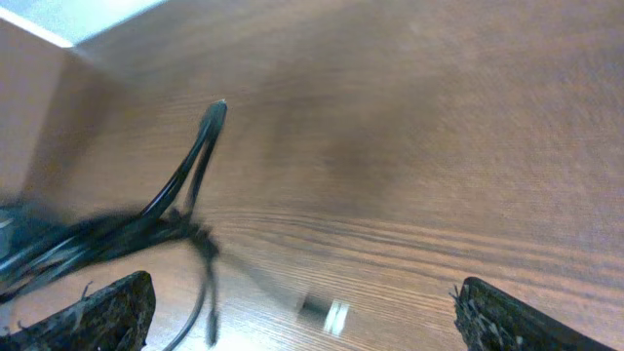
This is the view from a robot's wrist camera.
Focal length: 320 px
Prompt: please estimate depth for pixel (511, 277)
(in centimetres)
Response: About 21.1 cm.

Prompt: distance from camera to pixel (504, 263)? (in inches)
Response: About 8.5 in.

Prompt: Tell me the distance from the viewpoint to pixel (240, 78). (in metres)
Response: About 0.417 m.

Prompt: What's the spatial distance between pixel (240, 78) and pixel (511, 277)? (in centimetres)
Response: About 36.4 cm.

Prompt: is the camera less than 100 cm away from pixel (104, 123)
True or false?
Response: True.

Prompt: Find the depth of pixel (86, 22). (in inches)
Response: About 27.8 in.

